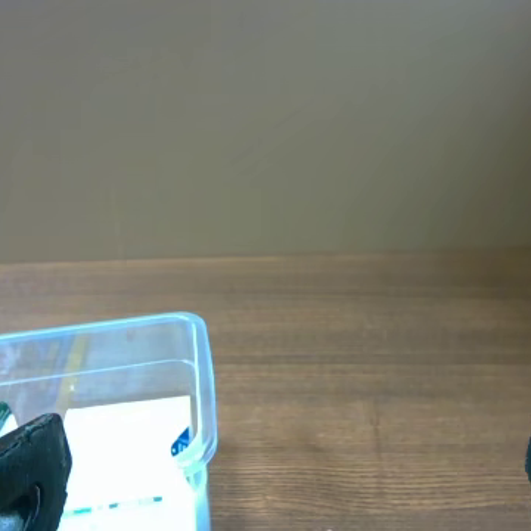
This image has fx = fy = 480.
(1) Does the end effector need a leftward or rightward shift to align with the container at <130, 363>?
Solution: left
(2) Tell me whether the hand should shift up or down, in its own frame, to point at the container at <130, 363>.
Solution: down
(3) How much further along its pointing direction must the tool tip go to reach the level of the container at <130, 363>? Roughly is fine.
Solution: approximately 20 cm
